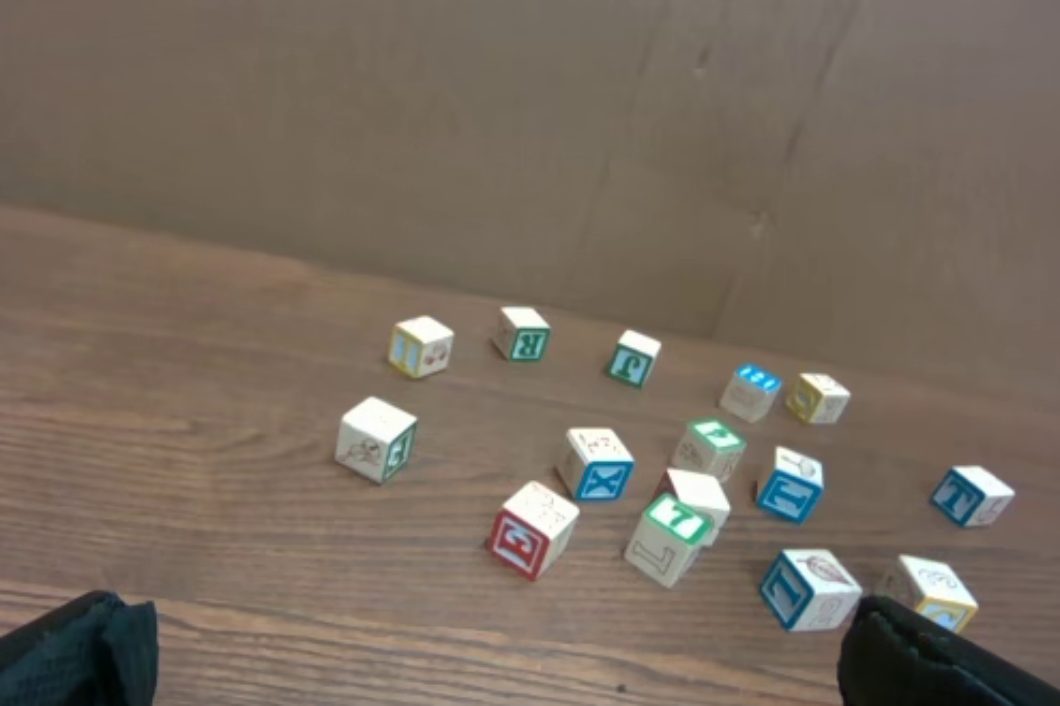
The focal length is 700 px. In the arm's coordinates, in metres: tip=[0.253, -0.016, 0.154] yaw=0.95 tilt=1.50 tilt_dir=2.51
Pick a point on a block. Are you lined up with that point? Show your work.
Block: at (807, 589)
Spot straight below the gripper: below the picture
Gap right in the picture ≈ 0.200 m
Gap up in the picture ≈ 0.179 m
Picture right, in the arm's axes = (cos(yaw), sin(yaw)) = (cos(0.95), sin(0.95)) = (0.582, 0.813)
Picture up, in the arm's axes = (-sin(yaw), cos(yaw)) = (-0.813, 0.582)
Move = gap right · picture right + gap up · picture up = 0.200 · (0.582, 0.813) + 0.179 · (-0.813, 0.582) = (-0.029, 0.267) m
Goal = tip + move = (0.253, -0.016) + (-0.029, 0.267) = (0.224, 0.251) m
Length of the move = √((-0.029)² + 0.267²) = 0.269 m
Lined up (within 0.02 m)? 0.269 ≥ 0.02, so no
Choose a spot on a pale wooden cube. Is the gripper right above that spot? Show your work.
Pale wooden cube: at (923, 582)
Spot straight below the gripper: below the picture
Gap right in the picture ≈ 0.274 m
Gap up in the picture ≈ 0.197 m
Picture right, in the arm's axes = (cos(yaw), sin(yaw)) = (cos(0.95), sin(0.95)) = (0.582, 0.813)
Picture up, in the arm's axes = (-sin(yaw), cos(yaw)) = (-0.813, 0.582)
Move = gap right · picture right + gap up · picture up = 0.274 · (0.582, 0.813) + 0.197 · (-0.813, 0.582) = (-0.001, 0.337) m
Goal = tip + move = (0.253, -0.016) + (-0.001, 0.337) = (0.252, 0.321) m
Length of the move = √((-0.001)² + 0.337²) = 0.337 m
Lined up (within 0.02 m)? 0.337 ≥ 0.02, so no
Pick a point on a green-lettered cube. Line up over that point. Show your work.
Green-lettered cube: at (522, 333)
Spot straight below the gripper: below the picture
Gap right in the picture ≈ 0.067 m
Gap up in the picture ≈ 0.398 m
Picture right, in the arm's axes = (cos(yaw), sin(yaw)) = (cos(0.95), sin(0.95)) = (0.582, 0.813)
Picture up, in the arm's axes = (-sin(yaw), cos(yaw)) = (-0.813, 0.582)
Move = gap right · picture right + gap up · picture up = 0.067 · (0.582, 0.813) + 0.398 · (-0.813, 0.582) = (-0.285, 0.286) m
Goal = tip + move = (0.253, -0.016) + (-0.285, 0.286) = (-0.032, 0.270) m
Length of the move = √((-0.285)² + 0.286²) = 0.404 m
Lined up before moving (within 0.02 m)? 0.404 ≥ 0.02, so no
